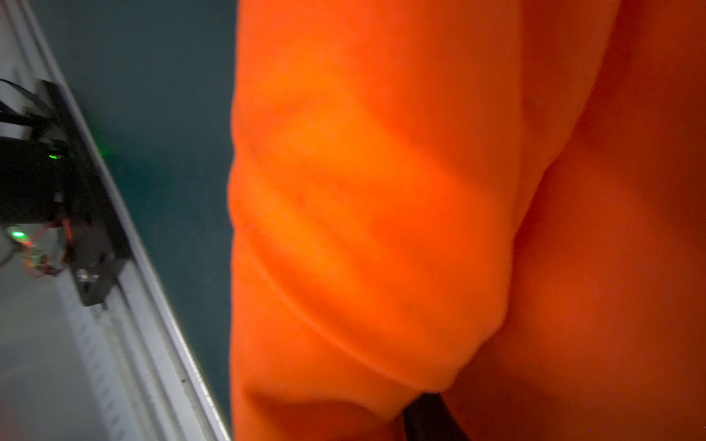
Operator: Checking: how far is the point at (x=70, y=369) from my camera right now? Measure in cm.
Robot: 22.5 cm
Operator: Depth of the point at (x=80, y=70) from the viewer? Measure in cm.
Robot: 21.4 cm
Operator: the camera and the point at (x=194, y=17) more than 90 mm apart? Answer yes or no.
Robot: yes
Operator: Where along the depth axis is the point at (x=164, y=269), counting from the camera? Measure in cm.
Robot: 17.2 cm
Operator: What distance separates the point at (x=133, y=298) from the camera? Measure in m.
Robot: 0.189 m
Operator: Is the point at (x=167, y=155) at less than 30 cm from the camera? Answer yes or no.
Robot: yes
